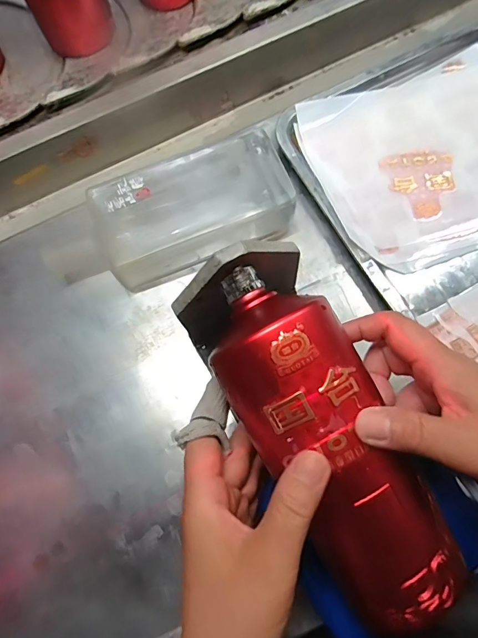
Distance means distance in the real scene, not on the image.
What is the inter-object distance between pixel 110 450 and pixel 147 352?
8.8 centimetres

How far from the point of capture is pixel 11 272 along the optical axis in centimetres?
39.2

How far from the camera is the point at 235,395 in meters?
0.234

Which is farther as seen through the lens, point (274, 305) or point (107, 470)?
point (107, 470)

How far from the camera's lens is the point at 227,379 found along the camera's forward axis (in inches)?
9.30

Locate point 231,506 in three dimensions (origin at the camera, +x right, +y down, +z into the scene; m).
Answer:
(-0.004, 0.105, 0.227)

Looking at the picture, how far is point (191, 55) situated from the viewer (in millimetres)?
424

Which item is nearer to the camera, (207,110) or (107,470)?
(107,470)

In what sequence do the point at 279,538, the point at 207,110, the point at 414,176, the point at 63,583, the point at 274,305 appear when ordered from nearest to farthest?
the point at 279,538 < the point at 274,305 < the point at 63,583 < the point at 414,176 < the point at 207,110

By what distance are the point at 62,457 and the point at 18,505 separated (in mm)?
49

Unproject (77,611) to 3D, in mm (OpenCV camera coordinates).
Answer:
(-121, 220, 303)

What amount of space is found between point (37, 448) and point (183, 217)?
233mm

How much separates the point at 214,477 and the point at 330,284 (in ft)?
0.670

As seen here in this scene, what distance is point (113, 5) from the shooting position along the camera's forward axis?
44.4cm

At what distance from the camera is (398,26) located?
1.565 feet

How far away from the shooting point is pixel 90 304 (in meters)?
0.380

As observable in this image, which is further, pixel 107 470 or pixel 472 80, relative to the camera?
pixel 472 80

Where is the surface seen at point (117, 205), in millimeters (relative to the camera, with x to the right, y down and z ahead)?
(-105, -99, 351)

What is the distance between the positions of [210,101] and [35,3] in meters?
0.184

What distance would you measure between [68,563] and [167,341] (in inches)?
7.54

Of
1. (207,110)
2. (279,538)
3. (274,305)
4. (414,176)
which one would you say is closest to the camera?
(279,538)

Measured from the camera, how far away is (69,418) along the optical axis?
350 millimetres

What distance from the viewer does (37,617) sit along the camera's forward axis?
30.4cm
